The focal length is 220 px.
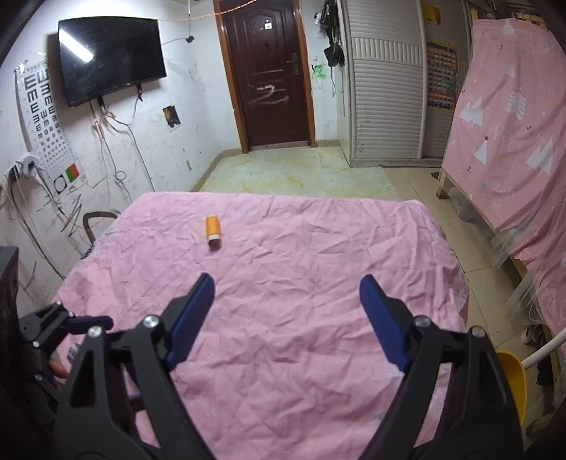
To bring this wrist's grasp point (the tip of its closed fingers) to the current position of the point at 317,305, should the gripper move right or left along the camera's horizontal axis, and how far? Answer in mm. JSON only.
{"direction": "right", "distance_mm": 28}

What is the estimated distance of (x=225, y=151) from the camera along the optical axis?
2.593 m

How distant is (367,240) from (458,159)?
1487mm

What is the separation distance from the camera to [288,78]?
2.024 m

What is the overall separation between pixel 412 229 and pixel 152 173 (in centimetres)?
160.2

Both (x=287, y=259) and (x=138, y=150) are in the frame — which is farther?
(x=138, y=150)

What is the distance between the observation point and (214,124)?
2364 mm

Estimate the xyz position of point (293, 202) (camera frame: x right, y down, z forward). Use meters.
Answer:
(0.010, -0.030, 0.326)

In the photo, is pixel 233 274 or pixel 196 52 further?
pixel 196 52

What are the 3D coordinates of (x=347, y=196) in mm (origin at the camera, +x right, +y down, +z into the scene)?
(472, -206, 1638)

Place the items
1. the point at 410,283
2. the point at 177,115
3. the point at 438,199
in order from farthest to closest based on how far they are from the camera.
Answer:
1. the point at 177,115
2. the point at 438,199
3. the point at 410,283

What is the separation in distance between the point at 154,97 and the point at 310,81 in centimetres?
159.4

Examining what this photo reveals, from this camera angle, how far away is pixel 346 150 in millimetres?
2035

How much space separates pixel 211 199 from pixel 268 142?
239.4 cm

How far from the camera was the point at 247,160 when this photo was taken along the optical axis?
2396mm

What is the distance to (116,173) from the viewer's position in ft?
3.168

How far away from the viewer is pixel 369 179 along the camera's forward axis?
70.86 inches

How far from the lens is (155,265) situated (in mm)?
258

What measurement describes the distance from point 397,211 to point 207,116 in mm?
2537

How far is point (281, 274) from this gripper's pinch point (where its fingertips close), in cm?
10.4

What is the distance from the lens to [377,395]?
11.3 centimetres

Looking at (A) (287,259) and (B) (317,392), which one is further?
(A) (287,259)

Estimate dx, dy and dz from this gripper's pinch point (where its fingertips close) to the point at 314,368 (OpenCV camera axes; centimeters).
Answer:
(2.1, 8.1, 1.6)

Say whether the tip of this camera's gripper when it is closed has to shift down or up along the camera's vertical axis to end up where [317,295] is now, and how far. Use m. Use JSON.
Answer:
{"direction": "down", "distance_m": 0.035}

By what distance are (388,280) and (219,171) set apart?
7.701ft

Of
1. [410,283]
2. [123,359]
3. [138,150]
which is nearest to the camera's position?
[123,359]

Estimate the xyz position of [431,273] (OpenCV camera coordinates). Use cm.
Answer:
(15.3, 5.3, 19.0)
